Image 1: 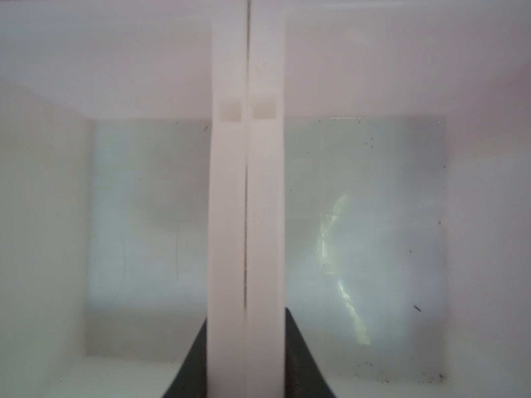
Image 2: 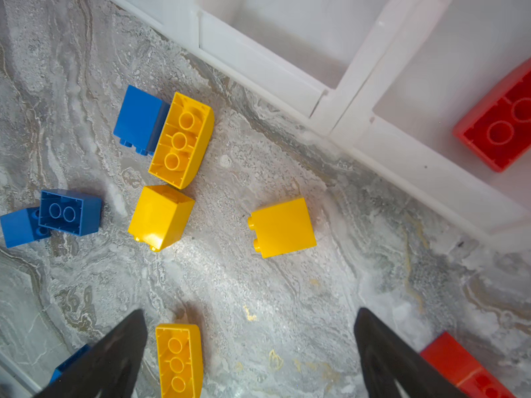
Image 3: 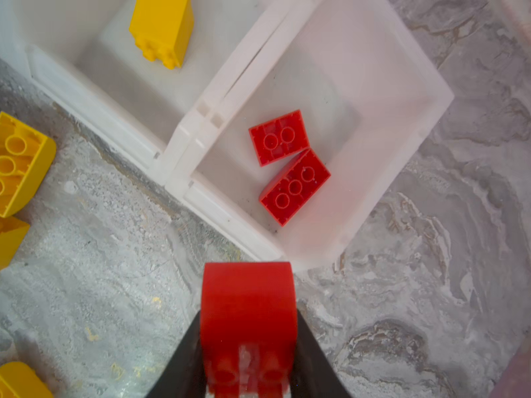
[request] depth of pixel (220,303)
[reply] 2.8in
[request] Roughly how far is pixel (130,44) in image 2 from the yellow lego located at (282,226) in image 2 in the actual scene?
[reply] 8.1in
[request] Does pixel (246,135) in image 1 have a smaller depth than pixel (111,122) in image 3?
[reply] Yes
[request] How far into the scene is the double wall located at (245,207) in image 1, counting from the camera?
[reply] 2.4in
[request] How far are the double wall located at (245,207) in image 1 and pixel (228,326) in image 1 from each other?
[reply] 1.2in
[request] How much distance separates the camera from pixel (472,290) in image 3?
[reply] 12.4in
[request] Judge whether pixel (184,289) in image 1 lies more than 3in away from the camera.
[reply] Yes
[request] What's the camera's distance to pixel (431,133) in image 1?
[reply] 5.4in
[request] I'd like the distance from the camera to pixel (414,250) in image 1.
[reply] 5.4in
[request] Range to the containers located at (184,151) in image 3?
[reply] 5.2in
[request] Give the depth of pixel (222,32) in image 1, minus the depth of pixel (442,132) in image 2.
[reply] -4.2in
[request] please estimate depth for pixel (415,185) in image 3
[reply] 10.6in
